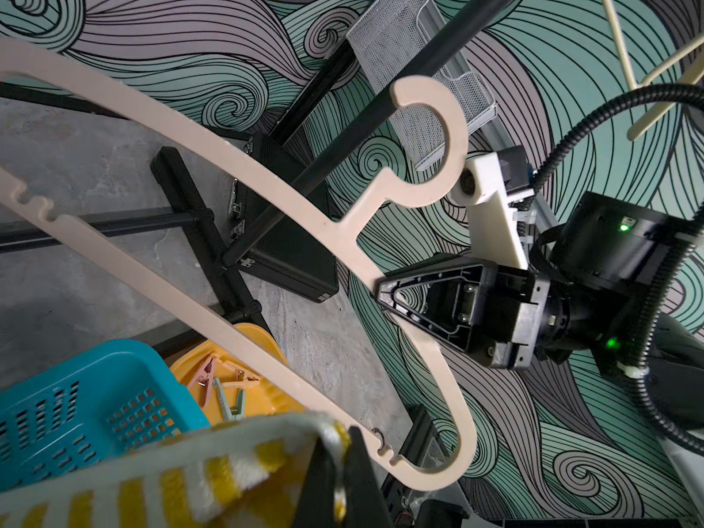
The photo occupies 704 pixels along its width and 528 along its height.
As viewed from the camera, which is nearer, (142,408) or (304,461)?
(304,461)

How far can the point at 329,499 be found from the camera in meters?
0.065

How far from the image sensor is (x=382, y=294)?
212 mm

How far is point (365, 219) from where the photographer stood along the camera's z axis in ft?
0.673

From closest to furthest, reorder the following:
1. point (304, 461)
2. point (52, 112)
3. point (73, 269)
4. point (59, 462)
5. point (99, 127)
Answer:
point (304, 461) → point (59, 462) → point (73, 269) → point (52, 112) → point (99, 127)

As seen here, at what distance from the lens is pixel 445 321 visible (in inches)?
9.01

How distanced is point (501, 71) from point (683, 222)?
0.435 meters

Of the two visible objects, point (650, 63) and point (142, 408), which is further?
point (650, 63)

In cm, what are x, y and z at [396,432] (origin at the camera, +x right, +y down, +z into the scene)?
(9.1, 32.8, 61.6)

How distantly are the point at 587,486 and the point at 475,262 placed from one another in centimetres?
67.0

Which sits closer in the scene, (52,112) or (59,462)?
(59,462)

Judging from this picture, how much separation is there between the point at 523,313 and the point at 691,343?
0.148 meters

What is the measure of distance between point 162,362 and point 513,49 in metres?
0.670

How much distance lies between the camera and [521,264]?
22.4cm

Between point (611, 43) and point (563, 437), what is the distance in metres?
0.646

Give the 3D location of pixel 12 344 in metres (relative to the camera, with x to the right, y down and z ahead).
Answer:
(-0.320, 0.071, 0.264)

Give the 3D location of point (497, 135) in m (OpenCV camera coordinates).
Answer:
(0.252, -0.209, 0.533)

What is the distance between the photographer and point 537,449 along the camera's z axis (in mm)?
629

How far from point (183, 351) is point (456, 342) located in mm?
308

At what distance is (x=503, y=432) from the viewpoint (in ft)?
2.155

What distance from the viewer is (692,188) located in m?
0.454

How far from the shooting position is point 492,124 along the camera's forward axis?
0.533 metres

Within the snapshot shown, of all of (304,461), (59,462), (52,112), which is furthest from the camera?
(52,112)
